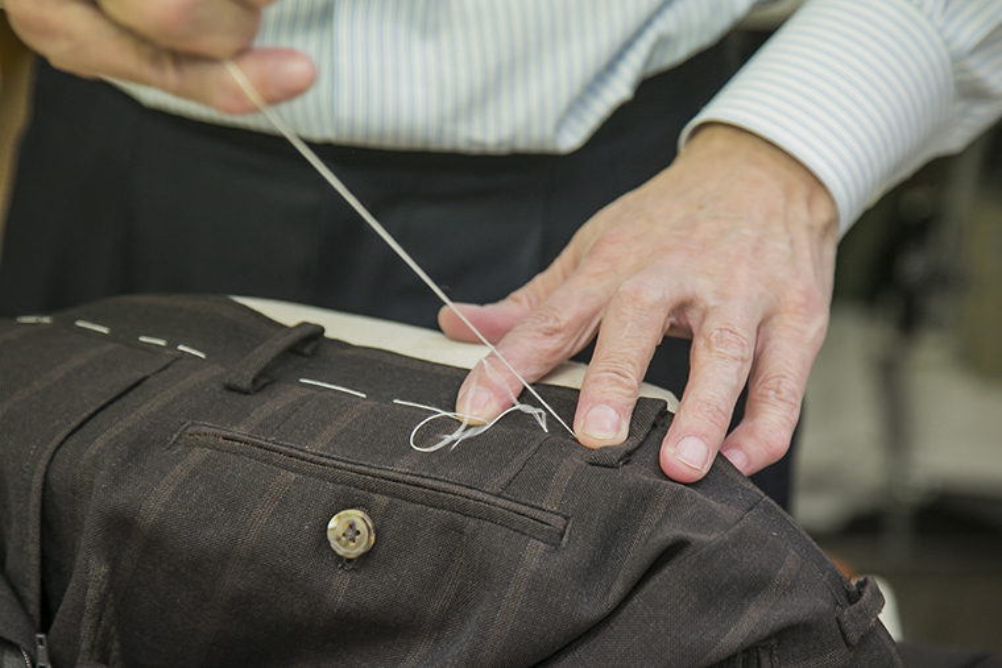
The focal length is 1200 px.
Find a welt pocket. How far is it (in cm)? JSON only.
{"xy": [381, 482], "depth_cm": 40.2}
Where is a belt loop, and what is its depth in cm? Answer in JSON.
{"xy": [268, 355], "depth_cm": 45.8}
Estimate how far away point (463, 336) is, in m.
0.507
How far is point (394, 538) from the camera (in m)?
0.396
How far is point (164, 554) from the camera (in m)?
0.408
